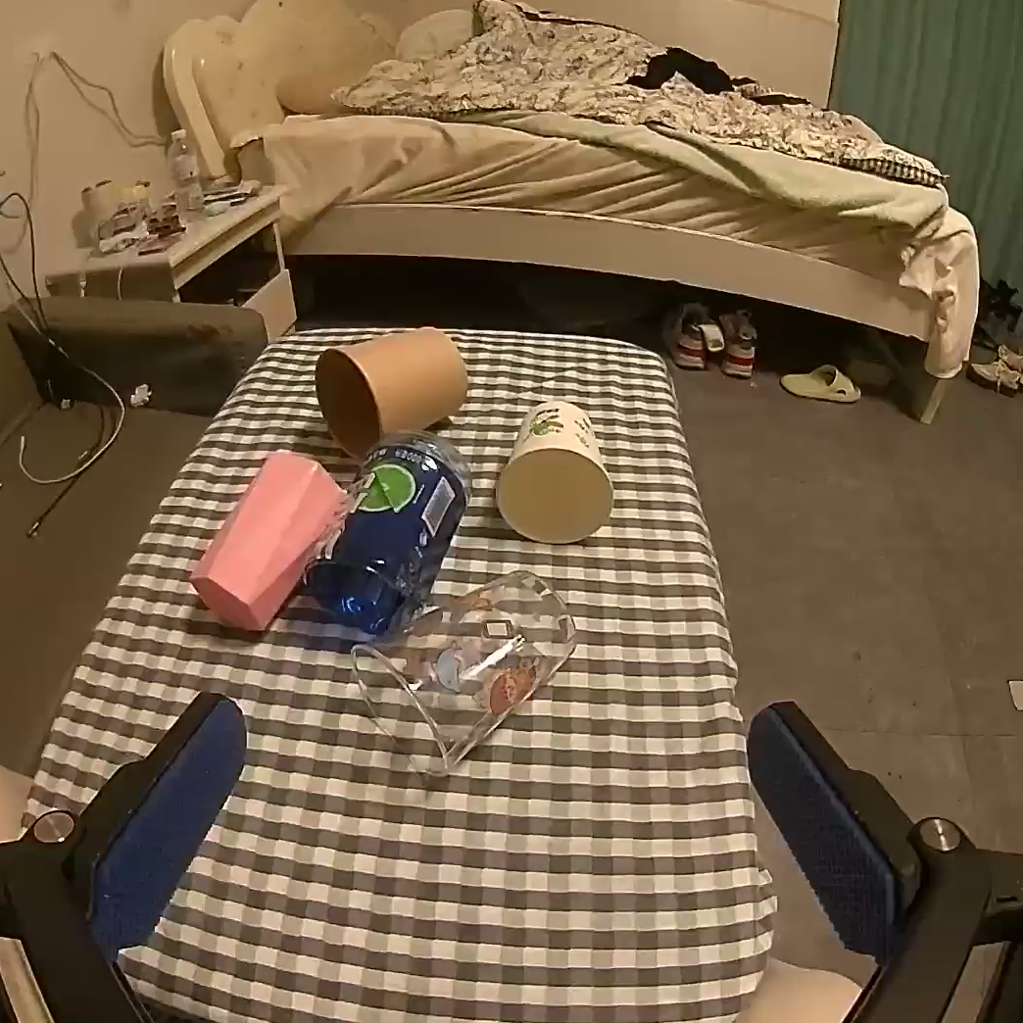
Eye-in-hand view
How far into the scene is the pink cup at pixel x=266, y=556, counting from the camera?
32.0 centimeters or so.
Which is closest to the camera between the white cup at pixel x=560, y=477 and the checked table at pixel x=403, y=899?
Going with the checked table.
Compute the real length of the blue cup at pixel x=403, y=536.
close to 13.0 centimeters
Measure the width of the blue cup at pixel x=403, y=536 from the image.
roughly 5.8 centimeters
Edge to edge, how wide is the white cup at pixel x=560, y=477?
roughly 7.0 centimeters
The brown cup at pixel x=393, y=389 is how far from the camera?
I'd say 40.0 centimeters.
